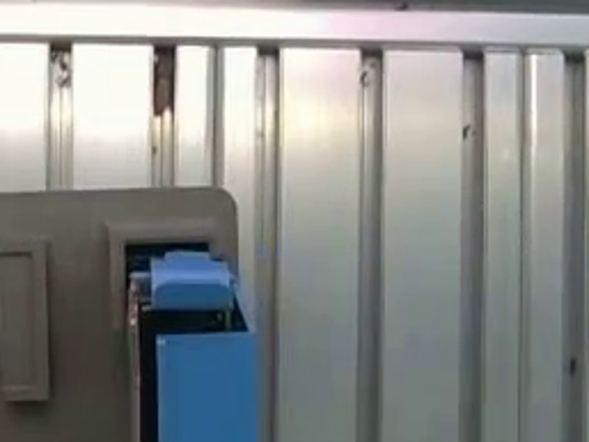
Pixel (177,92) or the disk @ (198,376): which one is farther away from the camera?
pixel (177,92)
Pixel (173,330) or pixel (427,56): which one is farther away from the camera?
pixel (427,56)
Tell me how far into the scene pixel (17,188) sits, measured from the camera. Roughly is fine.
around 33 centimeters
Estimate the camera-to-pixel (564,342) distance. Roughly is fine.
around 38 centimeters
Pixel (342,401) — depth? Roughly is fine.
around 36 centimeters
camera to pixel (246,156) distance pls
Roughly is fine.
around 35 centimeters
